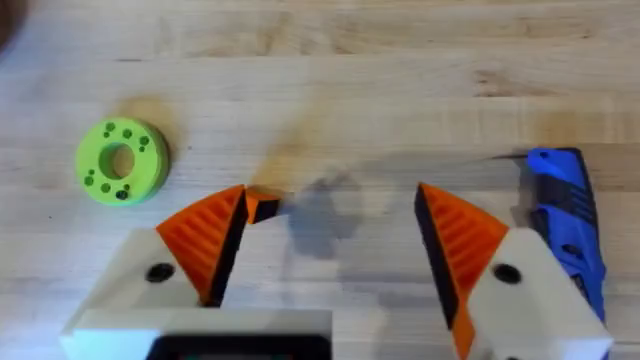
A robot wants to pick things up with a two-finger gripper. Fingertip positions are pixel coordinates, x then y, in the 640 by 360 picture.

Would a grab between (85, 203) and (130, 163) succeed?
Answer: Yes

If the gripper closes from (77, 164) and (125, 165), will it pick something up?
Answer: Yes

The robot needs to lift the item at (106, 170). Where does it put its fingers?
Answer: [[77, 184], [129, 163]]

